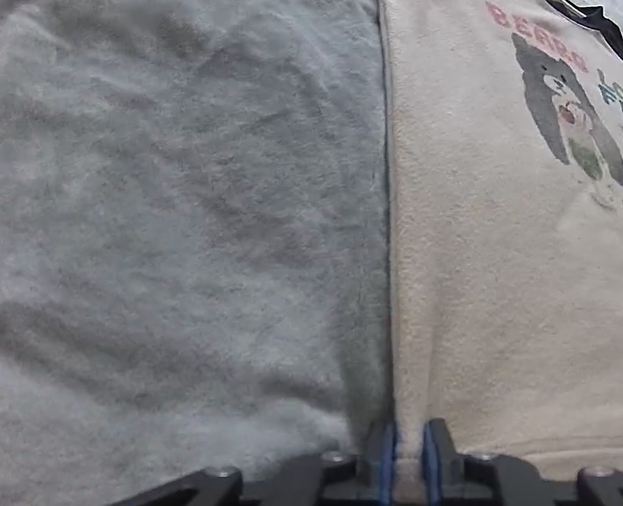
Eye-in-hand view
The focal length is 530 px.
distance from the cream sweatshirt at pixel 552,269 to the pale grey fleece blanket at pixel 125,161?
=> 18.3 centimeters.
What's the depth to the pale grey fleece blanket at pixel 125,161?
=> 16.6 centimeters.
what depth is pixel 74,408 at
=> 12.4 centimeters.
how far away is the cream sweatshirt at pixel 552,269 from the camera in this shot
=> 22.3 centimeters.
what is distance of pixel 600,147 to the camera
=> 31.4 centimeters.
